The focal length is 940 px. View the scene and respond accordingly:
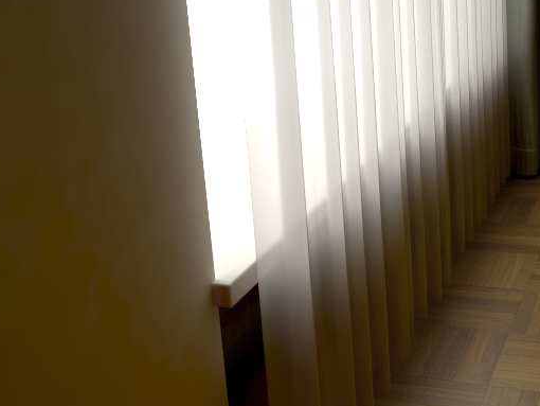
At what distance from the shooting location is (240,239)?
1.63 m

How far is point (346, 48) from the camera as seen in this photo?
166 cm

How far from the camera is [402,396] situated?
6.64ft

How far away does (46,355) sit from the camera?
108 cm

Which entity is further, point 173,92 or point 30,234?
point 173,92

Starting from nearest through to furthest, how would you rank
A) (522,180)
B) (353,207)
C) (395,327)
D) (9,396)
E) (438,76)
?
(9,396) < (353,207) < (395,327) < (438,76) < (522,180)

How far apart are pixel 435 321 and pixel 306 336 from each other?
899 millimetres

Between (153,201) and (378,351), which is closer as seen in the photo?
(153,201)

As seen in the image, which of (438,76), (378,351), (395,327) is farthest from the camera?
(438,76)

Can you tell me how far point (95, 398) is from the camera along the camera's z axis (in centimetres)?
118

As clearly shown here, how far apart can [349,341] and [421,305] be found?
1.97 ft

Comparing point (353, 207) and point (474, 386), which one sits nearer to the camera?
point (353, 207)

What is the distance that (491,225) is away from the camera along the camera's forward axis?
117 inches

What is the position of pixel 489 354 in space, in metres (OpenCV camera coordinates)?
(0.51, 0.35, 2.17)

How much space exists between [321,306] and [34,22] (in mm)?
805

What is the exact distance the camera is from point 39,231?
1.06 m

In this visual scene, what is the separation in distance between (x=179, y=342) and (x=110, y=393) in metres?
0.18

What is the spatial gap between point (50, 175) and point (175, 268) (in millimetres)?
325

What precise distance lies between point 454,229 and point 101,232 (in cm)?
165

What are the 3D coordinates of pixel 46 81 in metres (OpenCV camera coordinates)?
(-0.25, -0.14, 1.05)

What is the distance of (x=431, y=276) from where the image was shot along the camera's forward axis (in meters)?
2.35

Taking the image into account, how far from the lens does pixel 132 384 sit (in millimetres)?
1259

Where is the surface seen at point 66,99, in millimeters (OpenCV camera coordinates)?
(-237, -121, 1087)
